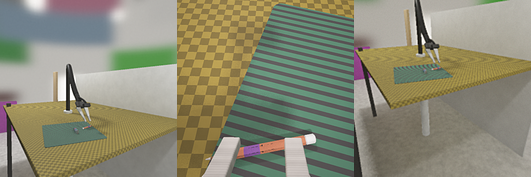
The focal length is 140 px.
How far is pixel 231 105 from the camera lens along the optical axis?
0.145 meters

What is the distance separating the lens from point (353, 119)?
0.431 feet

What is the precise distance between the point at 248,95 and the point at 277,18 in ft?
0.394

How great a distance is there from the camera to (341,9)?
0.653ft

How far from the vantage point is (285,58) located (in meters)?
0.163

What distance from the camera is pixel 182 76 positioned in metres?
0.161

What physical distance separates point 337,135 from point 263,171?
0.075 m

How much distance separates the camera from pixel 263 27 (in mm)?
188

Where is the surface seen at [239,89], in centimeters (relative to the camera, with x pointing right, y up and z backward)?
(-2.8, -0.1, -14.9)

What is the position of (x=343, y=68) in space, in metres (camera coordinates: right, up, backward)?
(0.093, 0.023, -0.155)

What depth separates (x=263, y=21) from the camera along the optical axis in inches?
7.57

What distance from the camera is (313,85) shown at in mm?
148

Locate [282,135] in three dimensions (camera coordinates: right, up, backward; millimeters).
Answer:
(16, -44, -129)

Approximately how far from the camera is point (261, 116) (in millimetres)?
137
